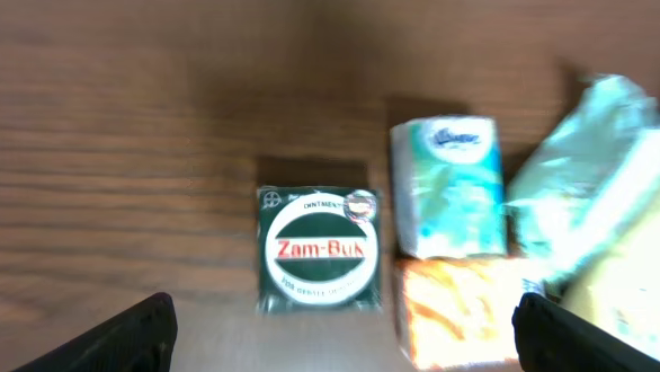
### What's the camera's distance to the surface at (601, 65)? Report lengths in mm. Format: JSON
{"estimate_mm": 236}

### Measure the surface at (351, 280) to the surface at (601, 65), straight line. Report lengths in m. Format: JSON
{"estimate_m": 0.220}

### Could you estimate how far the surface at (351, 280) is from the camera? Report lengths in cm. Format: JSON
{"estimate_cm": 18.4}

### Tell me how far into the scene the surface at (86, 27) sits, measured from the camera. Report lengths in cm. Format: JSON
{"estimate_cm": 20.2}

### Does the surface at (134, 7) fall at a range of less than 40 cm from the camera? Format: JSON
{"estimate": true}

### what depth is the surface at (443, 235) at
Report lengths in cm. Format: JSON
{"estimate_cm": 18.3}

